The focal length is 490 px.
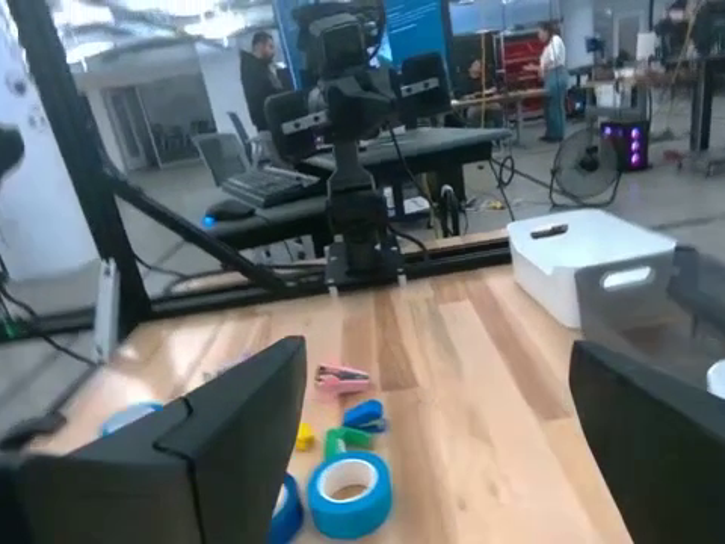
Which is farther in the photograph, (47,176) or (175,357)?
(47,176)

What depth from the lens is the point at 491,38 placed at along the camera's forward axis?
4153mm

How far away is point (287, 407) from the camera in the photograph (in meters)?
0.094

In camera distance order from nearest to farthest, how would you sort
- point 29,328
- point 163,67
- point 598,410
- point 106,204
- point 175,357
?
point 598,410, point 175,357, point 106,204, point 29,328, point 163,67

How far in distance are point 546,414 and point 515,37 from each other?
4.472 meters

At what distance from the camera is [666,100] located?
445.6 centimetres

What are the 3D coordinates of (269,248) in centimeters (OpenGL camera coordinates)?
(-19.1, 4.9, -103.7)

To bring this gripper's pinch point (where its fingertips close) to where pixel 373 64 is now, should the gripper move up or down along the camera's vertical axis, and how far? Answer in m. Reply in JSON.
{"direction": "up", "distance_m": 0.232}

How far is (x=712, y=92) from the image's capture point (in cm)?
406.9

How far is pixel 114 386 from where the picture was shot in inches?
23.84

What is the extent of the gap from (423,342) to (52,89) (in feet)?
1.903

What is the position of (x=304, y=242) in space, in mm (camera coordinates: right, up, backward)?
(-123, 63, -1068)

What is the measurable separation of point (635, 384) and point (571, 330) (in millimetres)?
511

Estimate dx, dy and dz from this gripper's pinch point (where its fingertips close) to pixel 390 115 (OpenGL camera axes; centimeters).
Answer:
(0.8, 15.8, -32.9)

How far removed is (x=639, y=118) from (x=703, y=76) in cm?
61.3

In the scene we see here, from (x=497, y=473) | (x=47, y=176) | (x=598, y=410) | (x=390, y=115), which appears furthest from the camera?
(x=47, y=176)

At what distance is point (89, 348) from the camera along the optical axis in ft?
2.365

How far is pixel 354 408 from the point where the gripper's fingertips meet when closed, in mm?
359

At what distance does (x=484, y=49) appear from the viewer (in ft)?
13.741

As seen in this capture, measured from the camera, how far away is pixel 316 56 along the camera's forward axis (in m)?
0.518

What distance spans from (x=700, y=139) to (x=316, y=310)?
15.908 ft

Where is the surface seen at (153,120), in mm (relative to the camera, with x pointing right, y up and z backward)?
(-1754, 1279, -4254)

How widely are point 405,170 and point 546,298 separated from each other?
625 mm

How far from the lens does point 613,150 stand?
3.859 meters

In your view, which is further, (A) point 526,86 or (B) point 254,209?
(A) point 526,86

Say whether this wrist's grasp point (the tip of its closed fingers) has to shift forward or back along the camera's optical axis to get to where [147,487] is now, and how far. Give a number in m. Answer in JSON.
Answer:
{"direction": "back", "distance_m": 0.056}

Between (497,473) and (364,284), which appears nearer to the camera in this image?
(497,473)
